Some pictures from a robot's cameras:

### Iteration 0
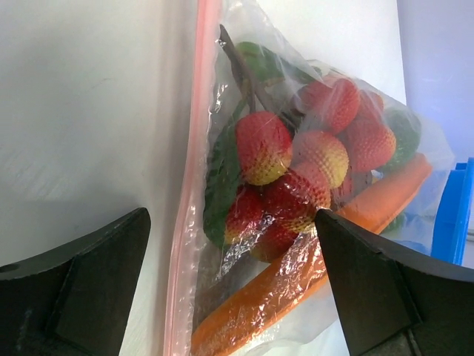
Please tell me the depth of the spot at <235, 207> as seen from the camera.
The camera is separated from the spot at <235, 207> by 6.2 inches.
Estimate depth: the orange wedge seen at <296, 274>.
The orange wedge seen at <296, 274> appears at a camera distance of 6.6 inches.
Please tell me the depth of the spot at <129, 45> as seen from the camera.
The z-distance from the camera to the spot at <129, 45> is 5.2 inches.
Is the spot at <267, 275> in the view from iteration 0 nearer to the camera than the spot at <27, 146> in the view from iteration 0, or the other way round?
From the camera's viewpoint, the closer of the spot at <27, 146> in the view from iteration 0 and the spot at <267, 275> in the view from iteration 0 is the spot at <27, 146> in the view from iteration 0.

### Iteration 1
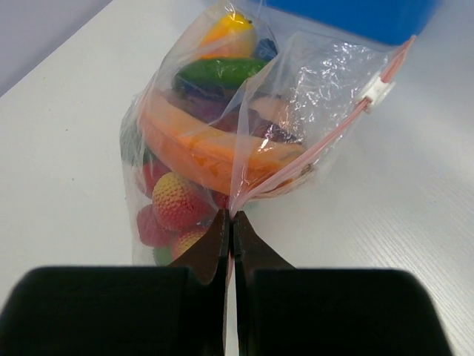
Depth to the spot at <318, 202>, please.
The distance from the camera to the spot at <318, 202> is 11.9 inches.
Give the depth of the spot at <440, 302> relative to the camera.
The spot at <440, 302> lies at roughly 9.6 inches from the camera.
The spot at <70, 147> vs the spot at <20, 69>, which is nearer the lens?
Comparing the spot at <70, 147> and the spot at <20, 69>, the smaller distance from the camera belongs to the spot at <70, 147>.

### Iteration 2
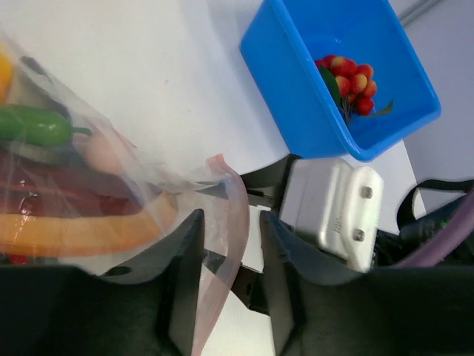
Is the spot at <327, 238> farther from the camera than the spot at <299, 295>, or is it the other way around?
In this photo, of the spot at <327, 238> and the spot at <299, 295>, the more distant one is the spot at <327, 238>.
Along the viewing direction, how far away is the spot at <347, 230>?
The distance between the camera and the spot at <347, 230> comes out to 4.6 inches.
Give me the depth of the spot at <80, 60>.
The estimated depth of the spot at <80, 60> from the camera is 13.6 inches.
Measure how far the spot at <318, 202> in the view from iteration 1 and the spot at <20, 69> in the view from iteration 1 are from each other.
distance from the spot at <318, 202> in the view from iteration 1 to the spot at <20, 69> in the view from iteration 1 is roughly 23.2 inches
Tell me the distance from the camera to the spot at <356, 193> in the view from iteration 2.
The z-distance from the camera to the spot at <356, 193> in the view from iteration 2 is 4.9 inches.
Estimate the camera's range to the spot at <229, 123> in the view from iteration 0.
The estimated depth of the spot at <229, 123> in the view from iteration 0 from the camera is 6.0 inches.
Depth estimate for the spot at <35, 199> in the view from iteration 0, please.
From where the picture was taken, the spot at <35, 199> in the view from iteration 0 is about 4.4 inches away.
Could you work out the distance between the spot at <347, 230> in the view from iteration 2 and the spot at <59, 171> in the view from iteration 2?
As the crow flies, the spot at <347, 230> in the view from iteration 2 to the spot at <59, 171> in the view from iteration 2 is 11.0 inches.
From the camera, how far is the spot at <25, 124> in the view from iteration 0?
The photo places the spot at <25, 124> in the view from iteration 0 at a depth of 4.2 inches.
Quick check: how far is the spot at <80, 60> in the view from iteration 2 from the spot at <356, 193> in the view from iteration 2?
distance from the spot at <80, 60> in the view from iteration 2 to the spot at <356, 193> in the view from iteration 2 is roughly 14.2 inches
